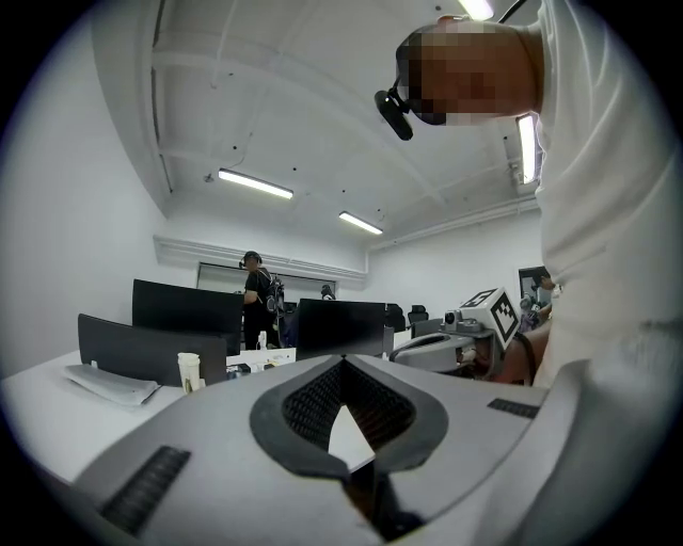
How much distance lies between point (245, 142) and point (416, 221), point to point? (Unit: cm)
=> About 411.2 cm
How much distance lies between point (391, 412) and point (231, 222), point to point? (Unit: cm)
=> About 415.3 cm
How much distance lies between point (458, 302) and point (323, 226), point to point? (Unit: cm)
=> About 386.1 cm
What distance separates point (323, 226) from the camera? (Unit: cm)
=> About 447.4 cm
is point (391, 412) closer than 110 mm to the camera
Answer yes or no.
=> Yes
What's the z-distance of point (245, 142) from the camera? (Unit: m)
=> About 1.900 m
